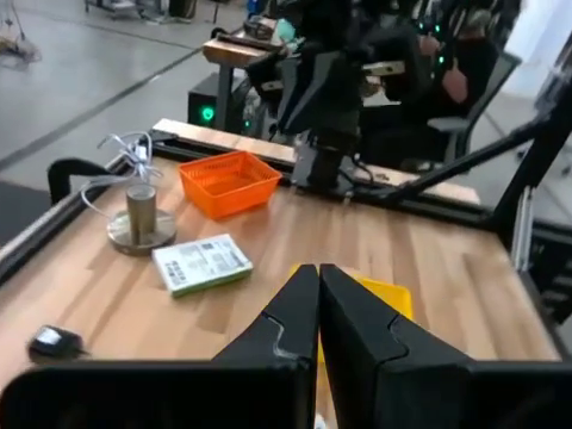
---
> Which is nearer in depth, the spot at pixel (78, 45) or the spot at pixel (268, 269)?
The spot at pixel (268, 269) is nearer the lens.
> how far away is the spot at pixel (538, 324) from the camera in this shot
The depth is 59 centimetres.
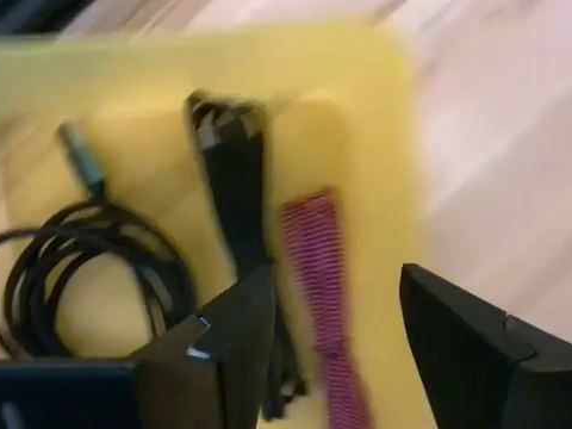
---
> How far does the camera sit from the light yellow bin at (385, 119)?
About 19 centimetres.
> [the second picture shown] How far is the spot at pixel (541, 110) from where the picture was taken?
The spot at pixel (541, 110) sits about 19 centimetres away.
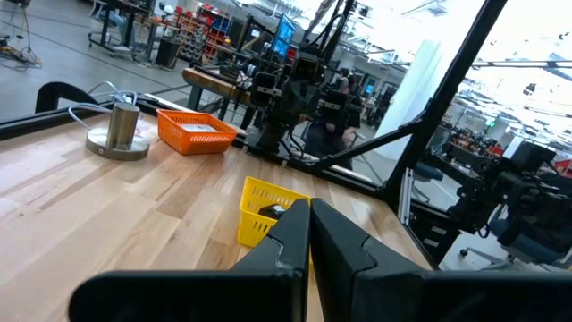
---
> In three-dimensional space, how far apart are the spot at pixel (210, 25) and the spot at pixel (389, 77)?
Roughly 272 centimetres in a straight line.
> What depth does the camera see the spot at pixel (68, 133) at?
Roughly 50 centimetres from the viewpoint.
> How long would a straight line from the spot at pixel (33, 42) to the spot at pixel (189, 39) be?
194 centimetres
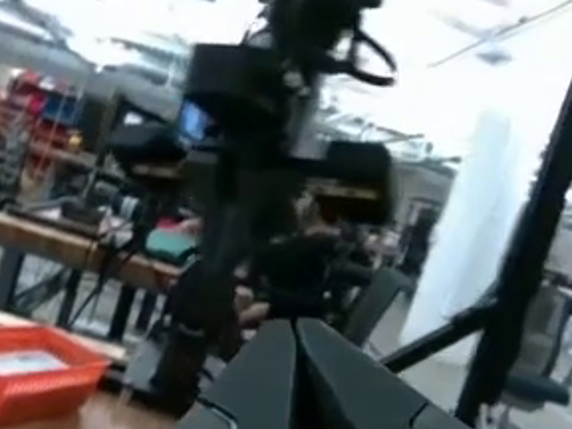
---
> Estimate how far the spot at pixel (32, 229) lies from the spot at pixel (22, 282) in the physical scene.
The distance is about 23 centimetres.
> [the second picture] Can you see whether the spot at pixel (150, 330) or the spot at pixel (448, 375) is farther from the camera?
The spot at pixel (150, 330), by depth.
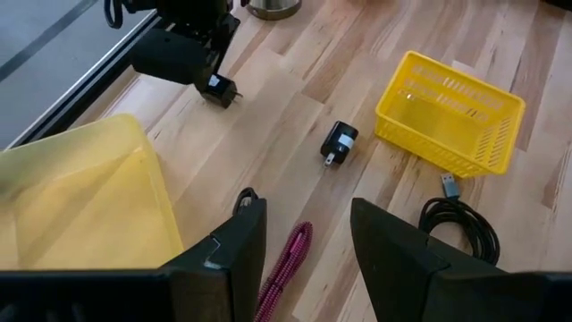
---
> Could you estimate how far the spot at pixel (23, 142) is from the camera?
Roughly 35 centimetres.
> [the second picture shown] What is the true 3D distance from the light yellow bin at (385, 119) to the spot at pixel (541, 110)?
8 centimetres or so.
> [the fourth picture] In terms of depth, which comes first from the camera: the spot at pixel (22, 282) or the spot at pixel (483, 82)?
The spot at pixel (22, 282) is the nearer one.
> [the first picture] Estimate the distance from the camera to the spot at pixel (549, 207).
285 centimetres or so.
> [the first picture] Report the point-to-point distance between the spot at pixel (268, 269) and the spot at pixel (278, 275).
It's about 2 centimetres.
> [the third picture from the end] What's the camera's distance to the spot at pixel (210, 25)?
It's about 394 centimetres away.
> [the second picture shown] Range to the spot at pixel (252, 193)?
I'd estimate 18 centimetres.
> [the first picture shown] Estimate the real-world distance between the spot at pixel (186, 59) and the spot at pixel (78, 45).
About 113 centimetres apart.
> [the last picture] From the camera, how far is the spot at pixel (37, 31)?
Somewhere near 156 centimetres.
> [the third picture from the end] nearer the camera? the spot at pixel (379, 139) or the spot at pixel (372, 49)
That's the spot at pixel (379, 139).
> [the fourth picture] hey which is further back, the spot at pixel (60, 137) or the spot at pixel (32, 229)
The spot at pixel (60, 137) is further.
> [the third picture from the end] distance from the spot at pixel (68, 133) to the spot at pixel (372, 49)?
I'd say 453 centimetres.
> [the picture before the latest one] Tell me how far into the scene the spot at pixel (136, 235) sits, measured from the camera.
The spot at pixel (136, 235) sits about 199 centimetres away.
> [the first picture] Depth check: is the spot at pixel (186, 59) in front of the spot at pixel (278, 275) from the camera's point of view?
no
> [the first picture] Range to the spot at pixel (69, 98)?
300 centimetres, roughly.
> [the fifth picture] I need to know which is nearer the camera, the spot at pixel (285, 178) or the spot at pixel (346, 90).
The spot at pixel (285, 178) is the nearer one.
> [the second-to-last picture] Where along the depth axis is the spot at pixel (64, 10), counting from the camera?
About 485 centimetres from the camera.
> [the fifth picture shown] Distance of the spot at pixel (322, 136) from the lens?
Roughly 39 centimetres.
